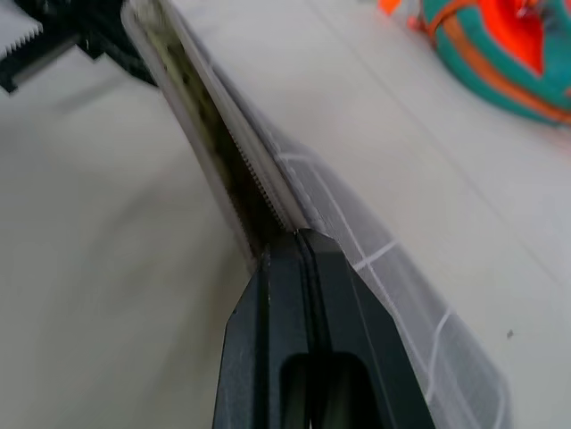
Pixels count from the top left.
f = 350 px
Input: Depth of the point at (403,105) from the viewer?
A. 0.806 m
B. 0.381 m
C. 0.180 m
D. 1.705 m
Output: B
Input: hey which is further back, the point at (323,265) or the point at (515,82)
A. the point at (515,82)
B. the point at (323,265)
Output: A
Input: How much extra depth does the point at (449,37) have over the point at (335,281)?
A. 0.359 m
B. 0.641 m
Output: A
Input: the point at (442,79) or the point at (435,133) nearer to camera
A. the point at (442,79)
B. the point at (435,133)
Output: B
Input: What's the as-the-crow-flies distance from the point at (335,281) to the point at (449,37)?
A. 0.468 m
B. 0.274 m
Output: A
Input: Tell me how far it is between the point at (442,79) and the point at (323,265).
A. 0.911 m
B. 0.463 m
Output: B
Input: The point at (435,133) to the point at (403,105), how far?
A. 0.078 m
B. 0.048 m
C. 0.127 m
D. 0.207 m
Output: B
